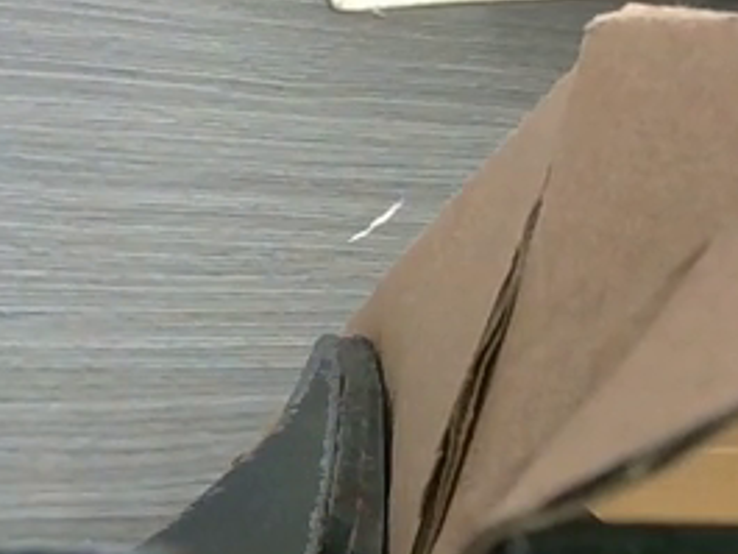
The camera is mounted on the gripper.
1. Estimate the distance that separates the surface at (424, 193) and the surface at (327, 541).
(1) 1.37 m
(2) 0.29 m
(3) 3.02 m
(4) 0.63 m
(2)
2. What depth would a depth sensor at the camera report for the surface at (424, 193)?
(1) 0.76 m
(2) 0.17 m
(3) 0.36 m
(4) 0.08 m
(3)
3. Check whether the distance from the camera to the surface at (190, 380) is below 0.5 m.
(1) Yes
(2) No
(1)
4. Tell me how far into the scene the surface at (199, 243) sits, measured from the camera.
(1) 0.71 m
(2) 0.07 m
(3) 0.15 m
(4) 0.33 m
(4)
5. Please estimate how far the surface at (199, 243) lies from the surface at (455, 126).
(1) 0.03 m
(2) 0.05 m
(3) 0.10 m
(3)
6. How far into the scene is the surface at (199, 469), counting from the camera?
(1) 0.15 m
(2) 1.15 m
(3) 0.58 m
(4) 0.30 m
(4)
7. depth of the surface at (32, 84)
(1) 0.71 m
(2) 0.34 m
(2)
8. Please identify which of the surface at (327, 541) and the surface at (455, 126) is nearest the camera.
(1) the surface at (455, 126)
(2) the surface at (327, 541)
(2)
